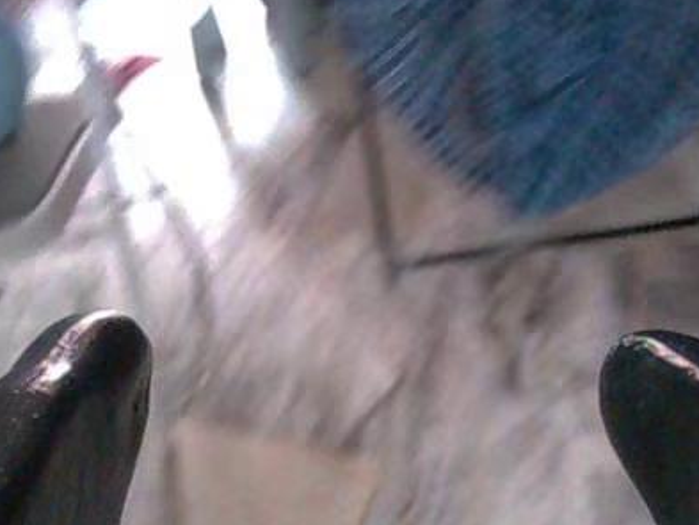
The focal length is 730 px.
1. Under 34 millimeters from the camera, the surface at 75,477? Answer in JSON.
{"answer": false}
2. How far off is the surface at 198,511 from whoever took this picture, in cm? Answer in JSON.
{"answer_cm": 91}
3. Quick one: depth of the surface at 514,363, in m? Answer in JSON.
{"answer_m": 1.00}
